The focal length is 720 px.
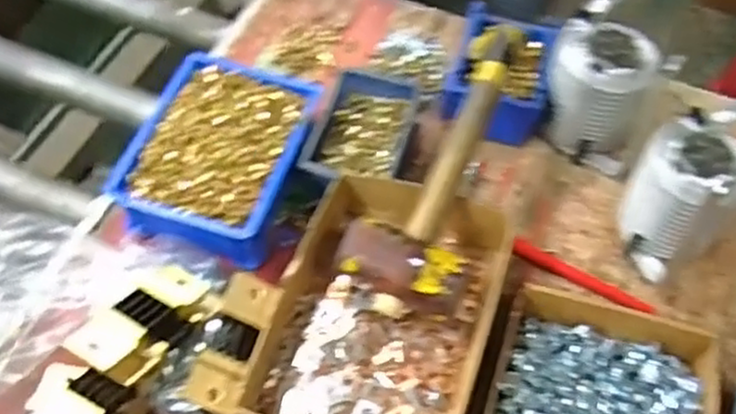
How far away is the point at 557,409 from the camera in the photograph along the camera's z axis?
61.2 cm

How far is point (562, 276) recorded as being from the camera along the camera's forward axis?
2.313ft

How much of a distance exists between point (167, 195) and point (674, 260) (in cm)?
47.1

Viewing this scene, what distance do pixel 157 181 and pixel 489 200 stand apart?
1.135 feet

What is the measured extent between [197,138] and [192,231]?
9.9cm

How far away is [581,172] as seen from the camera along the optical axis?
786 mm

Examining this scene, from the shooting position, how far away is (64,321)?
25.55 inches

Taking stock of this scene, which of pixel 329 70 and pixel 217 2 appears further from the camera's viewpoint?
pixel 217 2

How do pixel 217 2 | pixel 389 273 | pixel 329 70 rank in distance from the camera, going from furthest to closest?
pixel 217 2
pixel 329 70
pixel 389 273

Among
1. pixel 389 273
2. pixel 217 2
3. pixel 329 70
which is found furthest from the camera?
pixel 217 2

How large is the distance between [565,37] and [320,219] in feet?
1.031

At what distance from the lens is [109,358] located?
1.893 ft

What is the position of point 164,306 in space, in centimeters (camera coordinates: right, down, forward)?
(-17.2, 8.5, 61.2)

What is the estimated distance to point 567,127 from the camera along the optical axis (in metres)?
0.784

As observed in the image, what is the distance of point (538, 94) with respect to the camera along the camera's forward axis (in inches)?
30.54

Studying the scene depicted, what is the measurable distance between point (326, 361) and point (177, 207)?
19.6 centimetres

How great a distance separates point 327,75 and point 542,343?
40.4cm

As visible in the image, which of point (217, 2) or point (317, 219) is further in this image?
point (217, 2)

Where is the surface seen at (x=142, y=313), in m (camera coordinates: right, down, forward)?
(-0.189, 0.091, 0.606)

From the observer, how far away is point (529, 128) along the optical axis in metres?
0.786

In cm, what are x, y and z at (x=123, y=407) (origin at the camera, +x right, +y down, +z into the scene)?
(-20.1, 16.6, 58.7)

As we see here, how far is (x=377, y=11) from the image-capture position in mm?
954

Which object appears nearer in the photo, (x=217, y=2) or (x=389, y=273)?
(x=389, y=273)
